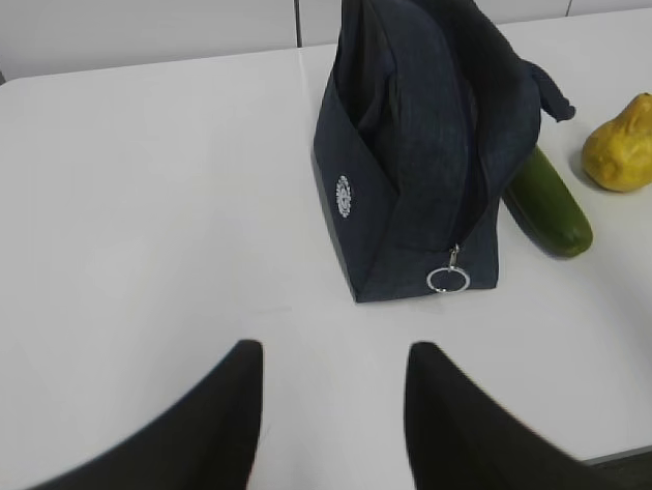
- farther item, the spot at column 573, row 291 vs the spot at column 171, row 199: spot at column 171, row 199
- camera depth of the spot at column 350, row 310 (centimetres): 38.2
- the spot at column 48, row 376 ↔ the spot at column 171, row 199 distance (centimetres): 17.7
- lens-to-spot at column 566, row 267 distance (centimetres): 40.4
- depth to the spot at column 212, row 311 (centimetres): 38.3
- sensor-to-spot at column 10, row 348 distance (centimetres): 36.6
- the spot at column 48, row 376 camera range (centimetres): 35.2
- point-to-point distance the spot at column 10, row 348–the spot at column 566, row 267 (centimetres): 41.8
